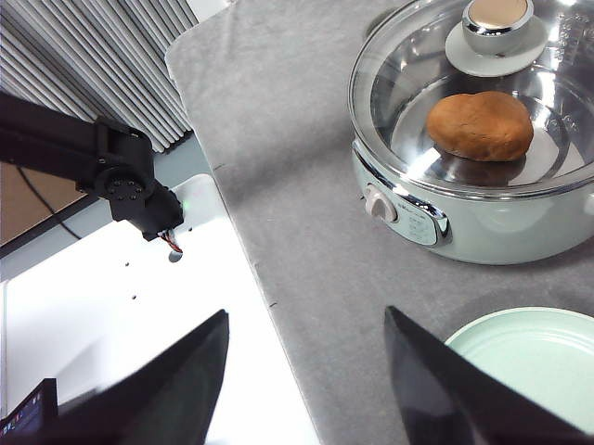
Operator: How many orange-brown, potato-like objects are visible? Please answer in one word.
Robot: One
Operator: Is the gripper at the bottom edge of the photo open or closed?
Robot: The gripper is open.
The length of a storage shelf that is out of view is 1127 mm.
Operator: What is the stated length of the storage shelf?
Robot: 1127 mm
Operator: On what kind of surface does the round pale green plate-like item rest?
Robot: A grey, cloth-like surface
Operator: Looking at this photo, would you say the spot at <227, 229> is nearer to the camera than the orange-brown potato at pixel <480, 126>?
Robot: No
